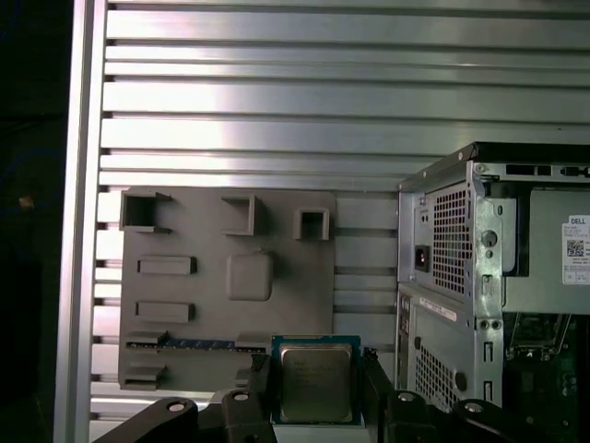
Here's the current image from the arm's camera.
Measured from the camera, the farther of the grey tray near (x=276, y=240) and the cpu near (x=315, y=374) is the grey tray.
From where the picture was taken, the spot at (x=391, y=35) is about 15.3 inches away.
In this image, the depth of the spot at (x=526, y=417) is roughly 14.1 inches.
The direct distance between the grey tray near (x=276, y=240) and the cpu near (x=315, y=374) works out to 9.2 inches.
